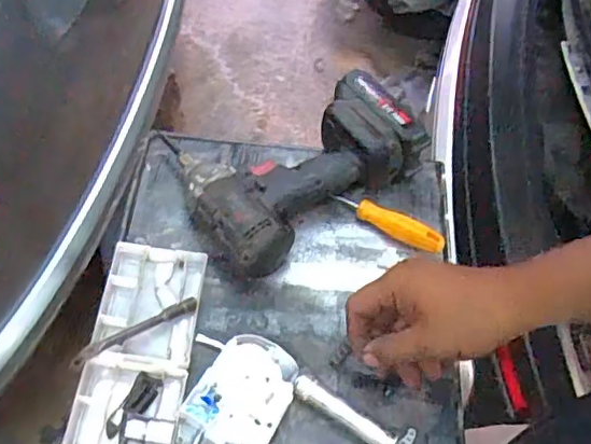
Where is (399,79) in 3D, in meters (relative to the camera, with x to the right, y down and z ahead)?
(0.312, -0.427, 1.805)

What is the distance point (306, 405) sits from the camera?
509mm

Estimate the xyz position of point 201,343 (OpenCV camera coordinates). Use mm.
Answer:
(-83, 108, 530)

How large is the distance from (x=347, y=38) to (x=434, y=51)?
0.909 ft

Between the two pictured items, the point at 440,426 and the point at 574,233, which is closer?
the point at 440,426

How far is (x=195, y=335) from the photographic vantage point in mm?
532

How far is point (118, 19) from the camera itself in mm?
1333

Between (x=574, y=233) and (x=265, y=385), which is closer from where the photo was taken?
(x=265, y=385)

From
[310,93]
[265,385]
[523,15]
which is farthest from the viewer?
[310,93]

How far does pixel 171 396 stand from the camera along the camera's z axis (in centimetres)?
49.5

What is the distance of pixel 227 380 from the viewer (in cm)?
48.8

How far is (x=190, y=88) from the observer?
171.3cm

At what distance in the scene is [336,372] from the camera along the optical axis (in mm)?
526

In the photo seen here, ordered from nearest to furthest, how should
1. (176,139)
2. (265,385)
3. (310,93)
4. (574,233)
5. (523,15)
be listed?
(265,385) → (176,139) → (574,233) → (523,15) → (310,93)

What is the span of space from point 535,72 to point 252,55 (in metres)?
0.824

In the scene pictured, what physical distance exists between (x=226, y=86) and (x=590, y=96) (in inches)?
40.45

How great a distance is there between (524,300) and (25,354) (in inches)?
35.74

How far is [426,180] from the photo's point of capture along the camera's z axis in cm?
63.6

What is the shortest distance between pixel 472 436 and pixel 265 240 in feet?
1.476

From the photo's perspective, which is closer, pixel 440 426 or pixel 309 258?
pixel 440 426

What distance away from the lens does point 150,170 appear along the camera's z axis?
0.619m

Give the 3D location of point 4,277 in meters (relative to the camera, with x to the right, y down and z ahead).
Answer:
(-0.532, 0.101, 1.081)

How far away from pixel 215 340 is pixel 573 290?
0.961 feet
